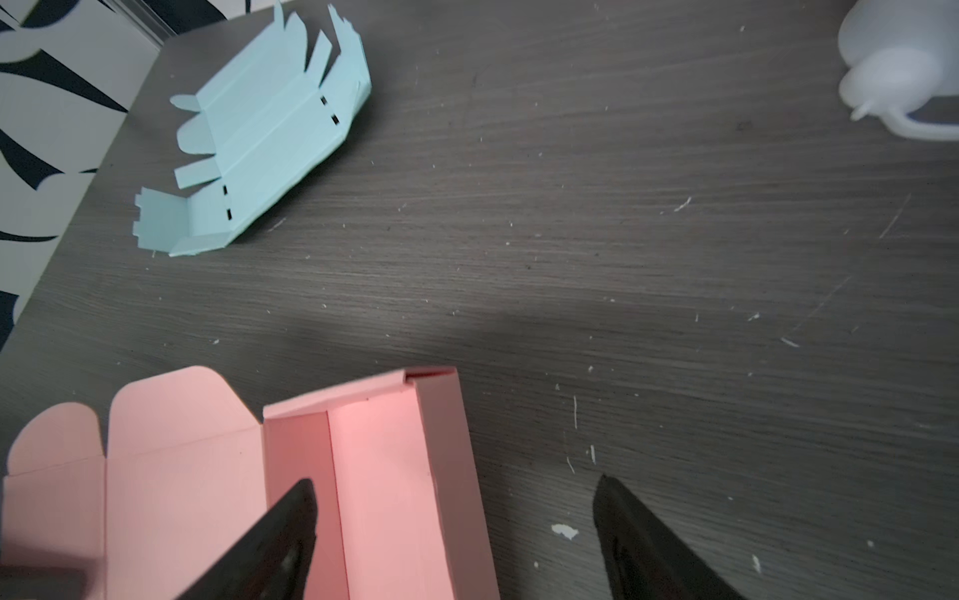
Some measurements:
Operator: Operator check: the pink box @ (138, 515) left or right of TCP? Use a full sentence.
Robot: To bring the tool in line with the pink box @ (138, 515), nudge it left.
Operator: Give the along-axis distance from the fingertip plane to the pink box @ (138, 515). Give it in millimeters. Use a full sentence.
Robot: The pink box @ (138, 515) lies ahead of the gripper tips, along the gripper axis, by 64 mm.
